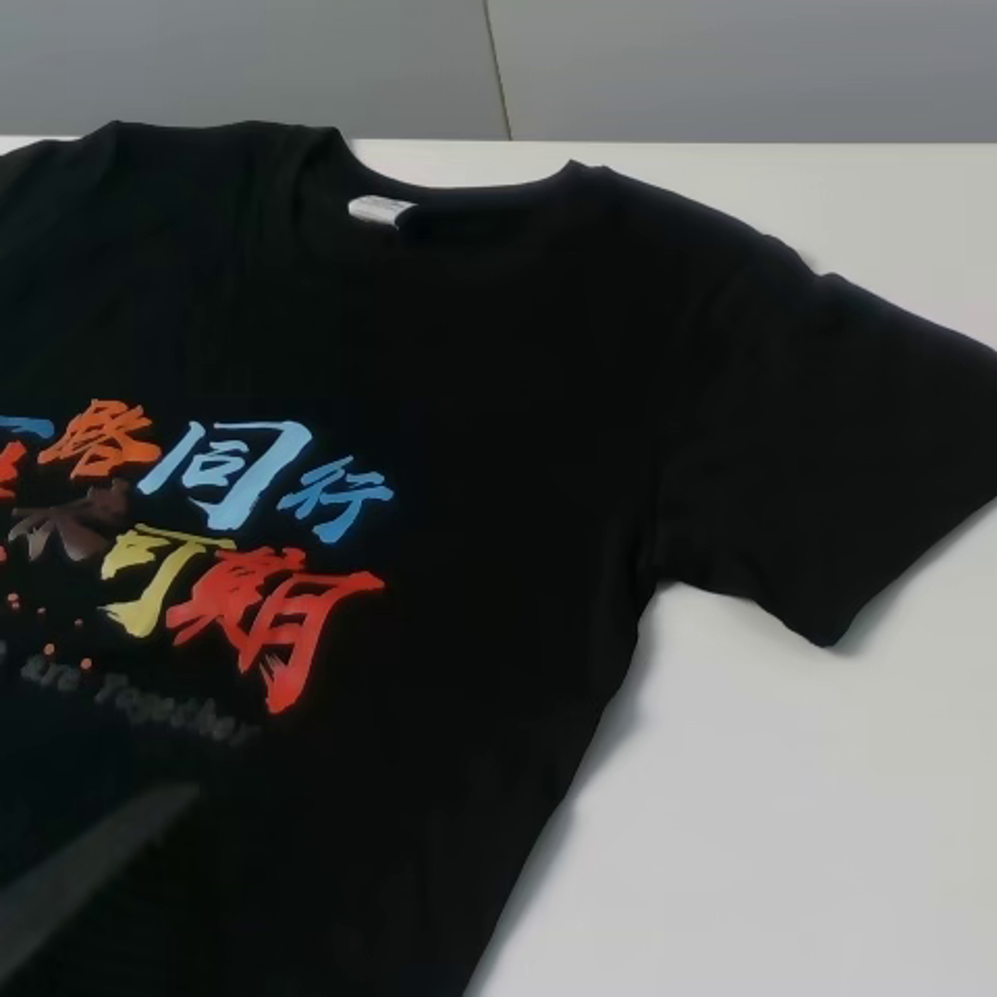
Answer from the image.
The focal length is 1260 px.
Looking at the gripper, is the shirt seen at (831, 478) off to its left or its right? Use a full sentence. For alignment with the shirt seen at (831, 478), the direction of travel is right.
